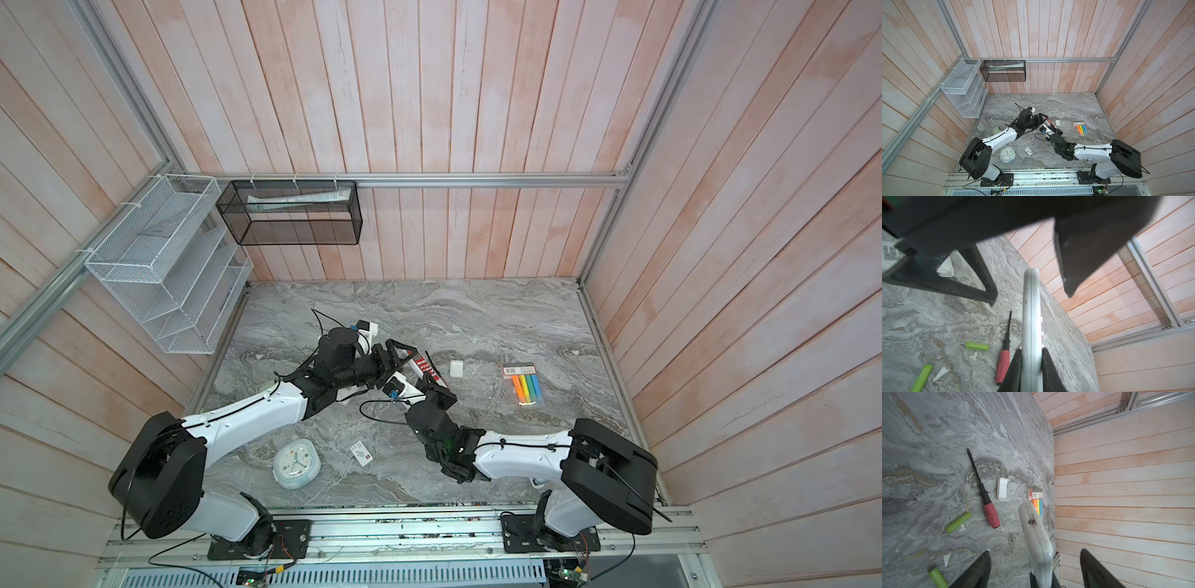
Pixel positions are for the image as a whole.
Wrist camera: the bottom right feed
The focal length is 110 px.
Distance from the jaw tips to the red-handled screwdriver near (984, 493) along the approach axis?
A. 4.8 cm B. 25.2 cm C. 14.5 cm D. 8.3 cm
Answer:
C.
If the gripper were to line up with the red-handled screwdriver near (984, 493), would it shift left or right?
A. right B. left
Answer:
B.
